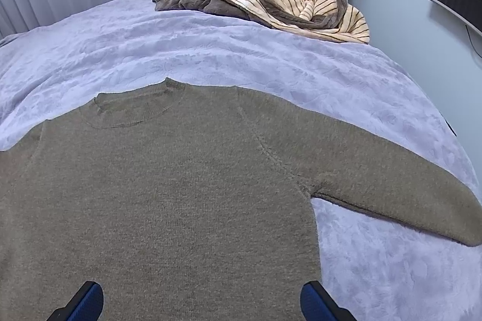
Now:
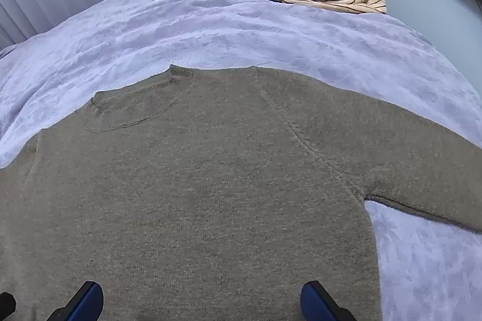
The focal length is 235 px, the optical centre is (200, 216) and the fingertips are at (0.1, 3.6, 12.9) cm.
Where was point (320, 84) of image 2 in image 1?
[289, 105]
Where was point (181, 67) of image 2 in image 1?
[174, 80]
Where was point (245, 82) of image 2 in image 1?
[226, 99]
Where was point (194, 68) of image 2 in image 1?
[185, 83]
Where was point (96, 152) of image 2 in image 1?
[97, 145]
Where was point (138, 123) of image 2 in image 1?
[135, 125]
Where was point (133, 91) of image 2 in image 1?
[132, 97]
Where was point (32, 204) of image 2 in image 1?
[34, 184]
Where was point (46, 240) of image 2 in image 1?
[48, 213]
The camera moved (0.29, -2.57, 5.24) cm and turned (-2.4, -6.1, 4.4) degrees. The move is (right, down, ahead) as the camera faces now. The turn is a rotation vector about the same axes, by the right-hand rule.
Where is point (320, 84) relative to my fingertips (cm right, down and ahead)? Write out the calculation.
In image 1: (289, 105)
Lens distortion: too large to triangulate
Depth by eye ≈ 21.4 cm
Right of the camera ≈ 14.0 cm
Down from the camera ≈ -15.3 cm
From the fingertips = (right, down, depth) - fingertips = (14.0, -15.3, 21.4) - (0.1, 3.6, 12.9) = (13.9, -18.9, 8.5) cm
If I closed now, would that point be between the fingertips? no
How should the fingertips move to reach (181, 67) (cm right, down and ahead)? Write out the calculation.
In image 1: (174, 80)
Lens distortion: too large to triangulate
Depth by eye ≈ 26.0 cm
Right of the camera ≈ -2.5 cm
Down from the camera ≈ -19.5 cm
From the fingertips = (right, down, depth) - fingertips = (-2.5, -19.5, 26.0) - (0.1, 3.6, 12.9) = (-2.6, -23.1, 13.1) cm
If I closed now, would that point be between the fingertips? no
